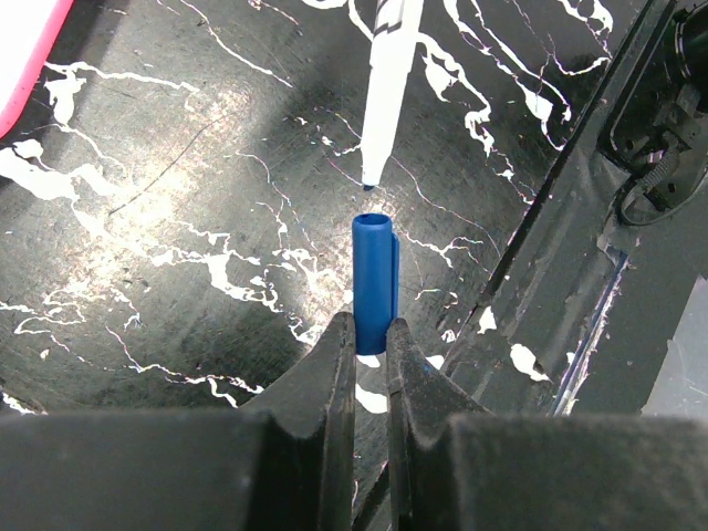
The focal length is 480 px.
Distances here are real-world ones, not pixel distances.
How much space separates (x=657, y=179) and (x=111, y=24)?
0.284 metres

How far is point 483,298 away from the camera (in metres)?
0.236

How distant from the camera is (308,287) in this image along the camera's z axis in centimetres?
20.5

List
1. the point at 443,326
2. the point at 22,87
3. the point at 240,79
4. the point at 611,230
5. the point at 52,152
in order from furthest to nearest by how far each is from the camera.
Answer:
the point at 611,230
the point at 443,326
the point at 240,79
the point at 52,152
the point at 22,87

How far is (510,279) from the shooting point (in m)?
0.242

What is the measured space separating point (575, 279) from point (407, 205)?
0.352 ft

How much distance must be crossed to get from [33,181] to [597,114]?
0.279m

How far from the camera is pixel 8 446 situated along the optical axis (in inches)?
1.30

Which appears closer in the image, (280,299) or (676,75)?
(280,299)

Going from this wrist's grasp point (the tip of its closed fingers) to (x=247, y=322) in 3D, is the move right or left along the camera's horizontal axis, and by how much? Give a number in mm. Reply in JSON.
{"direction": "left", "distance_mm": 48}

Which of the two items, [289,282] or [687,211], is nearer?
[289,282]

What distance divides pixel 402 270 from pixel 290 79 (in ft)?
0.321

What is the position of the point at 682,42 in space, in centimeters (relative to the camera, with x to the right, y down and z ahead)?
(19.8, -13.5, 27.7)

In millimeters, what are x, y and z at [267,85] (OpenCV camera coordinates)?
(-37, -77, 207)

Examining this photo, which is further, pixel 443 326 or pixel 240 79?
pixel 443 326

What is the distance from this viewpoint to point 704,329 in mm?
283

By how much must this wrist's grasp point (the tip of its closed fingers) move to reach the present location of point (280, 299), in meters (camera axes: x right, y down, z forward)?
(-0.036, -0.005, 0.052)

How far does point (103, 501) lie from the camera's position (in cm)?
3.0

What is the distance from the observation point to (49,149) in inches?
7.03

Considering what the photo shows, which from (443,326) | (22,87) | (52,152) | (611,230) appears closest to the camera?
(22,87)

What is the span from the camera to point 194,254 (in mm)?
192

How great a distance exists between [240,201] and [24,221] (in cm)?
7.5

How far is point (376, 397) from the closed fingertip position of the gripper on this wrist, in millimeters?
74

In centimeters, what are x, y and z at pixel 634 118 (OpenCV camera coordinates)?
(16.5, -8.6, 27.1)

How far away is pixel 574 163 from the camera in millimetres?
262

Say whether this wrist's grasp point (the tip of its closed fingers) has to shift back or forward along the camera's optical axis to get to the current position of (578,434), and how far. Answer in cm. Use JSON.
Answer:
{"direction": "back", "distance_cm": 11.8}

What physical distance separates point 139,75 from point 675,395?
32.3cm
